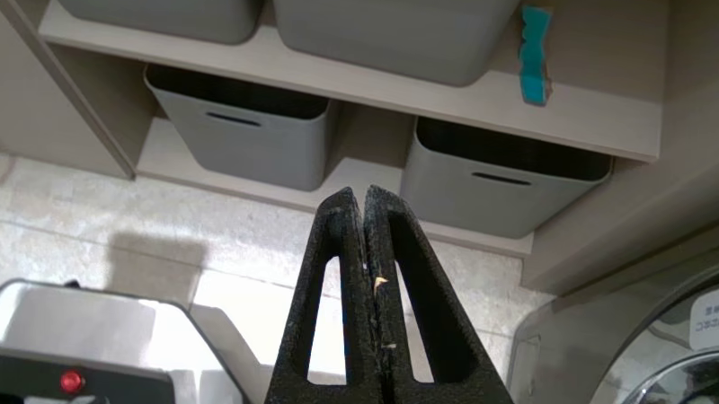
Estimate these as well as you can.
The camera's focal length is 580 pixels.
Q1. Quick check: how far is the point at x=397, y=144 from the point at x=62, y=105? In m, please. Answer in JSON.
A1. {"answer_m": 0.58}

Q2. Let me check the distance from the point at x=610, y=24 to the point at x=162, y=144. In m, please. Answer in JSON.
A2. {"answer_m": 0.76}

Q3. Given the point at x=610, y=24 and the point at x=217, y=218, return the one closer to the camera. Answer in JSON.
A3. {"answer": "point at x=610, y=24"}

Q4. Compare the depth of the point at x=162, y=144 and the point at x=706, y=290. Which is farther? Answer in JSON.
A4. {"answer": "point at x=162, y=144"}

